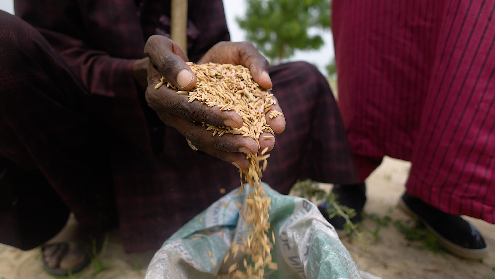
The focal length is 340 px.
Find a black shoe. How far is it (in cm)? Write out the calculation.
Pixel: (447, 229)
Endpoints: (401, 198), (487, 254)
Size in pixels = √((487 - 401)² + (254 - 198)²) = 103 px
Physical size ≈ 24.0 cm
Depth = focal length · physical size / size in pixels = 340 · 24.0 / 103 = 79.2 cm
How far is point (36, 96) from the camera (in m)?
0.619
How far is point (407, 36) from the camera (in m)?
0.814
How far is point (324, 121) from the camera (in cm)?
86.2
